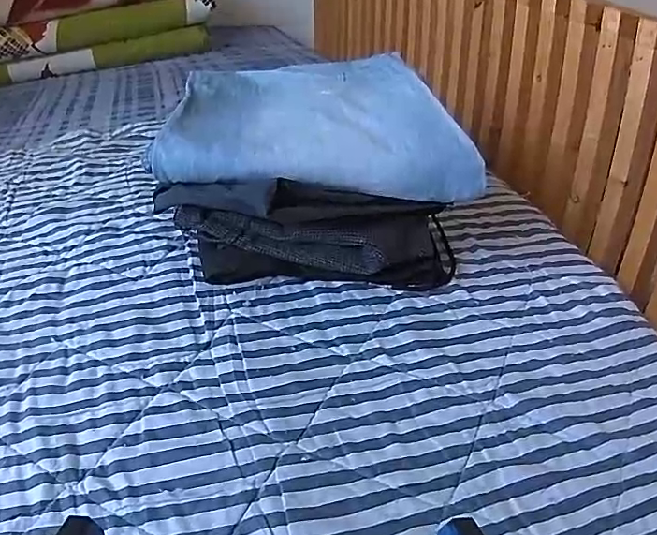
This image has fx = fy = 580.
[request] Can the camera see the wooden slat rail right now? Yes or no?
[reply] yes
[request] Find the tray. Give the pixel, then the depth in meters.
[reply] I don't see any tray in this image.
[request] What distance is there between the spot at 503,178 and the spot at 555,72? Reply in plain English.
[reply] Measured in 3D, the distance from the spot at 503,178 to the spot at 555,72 is 0.18 meters.
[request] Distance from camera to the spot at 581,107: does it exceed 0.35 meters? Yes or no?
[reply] yes
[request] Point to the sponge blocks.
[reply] This photo doesn't show any sponge blocks.
